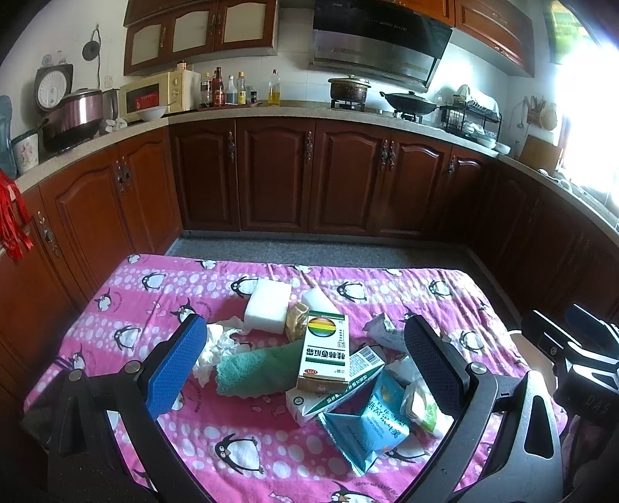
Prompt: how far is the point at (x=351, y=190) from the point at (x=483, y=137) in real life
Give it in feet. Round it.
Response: 4

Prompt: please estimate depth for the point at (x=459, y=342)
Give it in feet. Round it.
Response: 1

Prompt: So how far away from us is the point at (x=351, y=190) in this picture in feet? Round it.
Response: 4

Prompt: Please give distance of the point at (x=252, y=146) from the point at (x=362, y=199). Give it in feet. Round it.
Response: 2

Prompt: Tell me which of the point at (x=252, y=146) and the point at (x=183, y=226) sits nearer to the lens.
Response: point at (x=252, y=146)

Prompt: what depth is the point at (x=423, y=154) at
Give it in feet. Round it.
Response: 4

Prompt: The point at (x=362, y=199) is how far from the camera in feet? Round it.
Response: 4

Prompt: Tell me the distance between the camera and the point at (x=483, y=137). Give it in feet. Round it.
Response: 4

